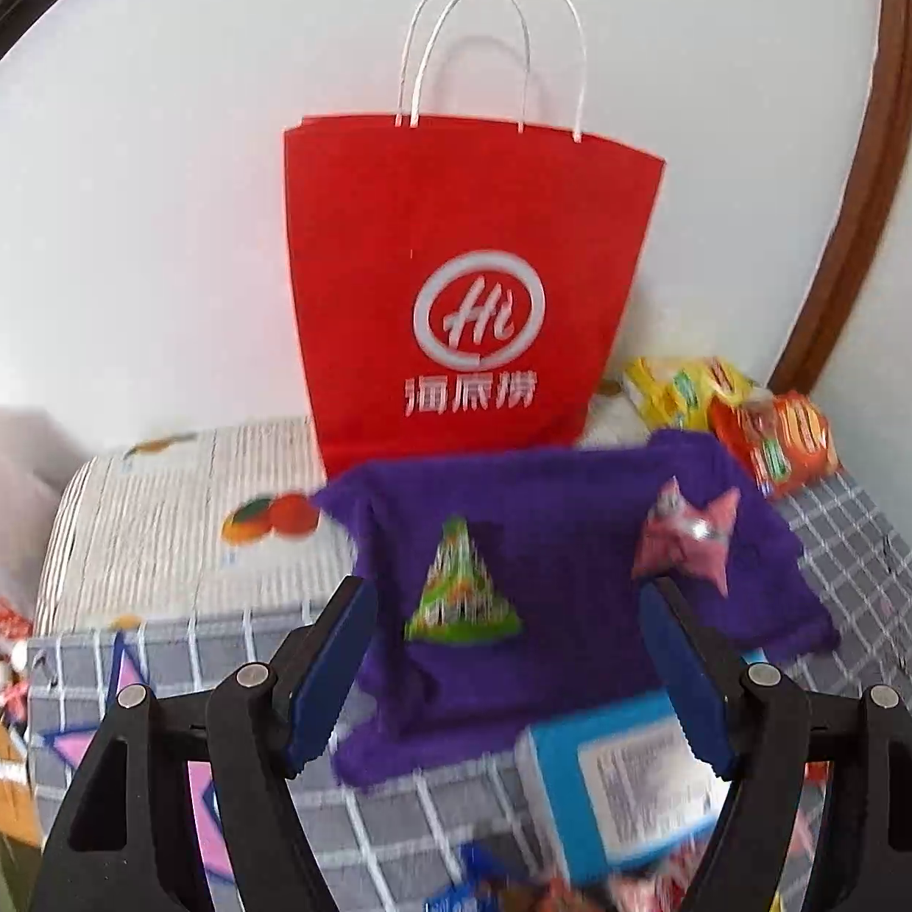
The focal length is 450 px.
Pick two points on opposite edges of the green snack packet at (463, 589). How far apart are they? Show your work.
Actual size ≈ 5.8 cm
Endpoints: (427, 576), (512, 607)
Size in the image = √((512 - 427)² + (607 - 576)²) = 90 px
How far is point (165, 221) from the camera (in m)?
0.233
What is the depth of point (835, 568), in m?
0.360
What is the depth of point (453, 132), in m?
0.181
